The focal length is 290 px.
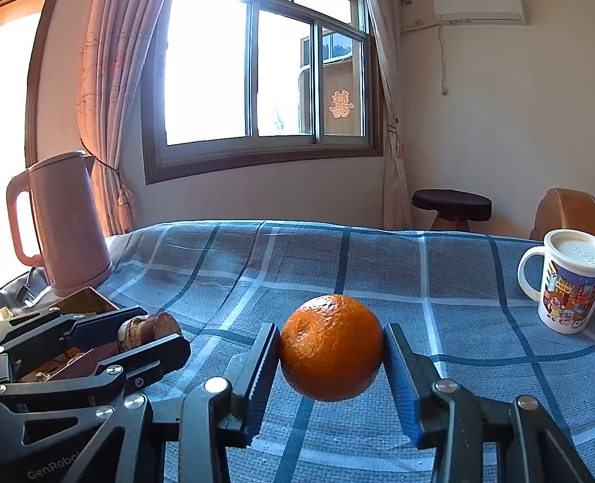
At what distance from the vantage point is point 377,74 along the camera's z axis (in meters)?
1.998

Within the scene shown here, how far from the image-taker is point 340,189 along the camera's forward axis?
78.02 inches

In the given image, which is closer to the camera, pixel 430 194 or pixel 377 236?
pixel 377 236

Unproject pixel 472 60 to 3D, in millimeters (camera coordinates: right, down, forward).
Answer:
(1369, -1527, 1663)

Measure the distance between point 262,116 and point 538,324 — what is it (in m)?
1.623

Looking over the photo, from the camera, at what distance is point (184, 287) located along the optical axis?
1.232ft

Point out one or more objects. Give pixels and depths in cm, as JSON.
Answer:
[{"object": "round orange mandarin", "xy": [332, 348], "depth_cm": 9.8}]

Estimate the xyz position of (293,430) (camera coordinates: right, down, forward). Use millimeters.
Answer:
(-6, 131, 167)

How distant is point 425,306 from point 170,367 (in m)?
0.274

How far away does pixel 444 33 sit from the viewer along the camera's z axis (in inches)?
68.01

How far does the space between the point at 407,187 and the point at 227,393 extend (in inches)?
103.09

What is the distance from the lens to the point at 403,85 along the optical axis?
2164 mm

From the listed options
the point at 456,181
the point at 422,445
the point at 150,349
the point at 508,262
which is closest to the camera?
the point at 422,445

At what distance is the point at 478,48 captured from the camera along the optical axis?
1.579 meters

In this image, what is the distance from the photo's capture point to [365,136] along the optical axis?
2.147 m

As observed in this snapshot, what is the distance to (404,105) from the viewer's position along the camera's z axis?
222.0 centimetres

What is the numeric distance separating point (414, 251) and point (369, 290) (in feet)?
0.271
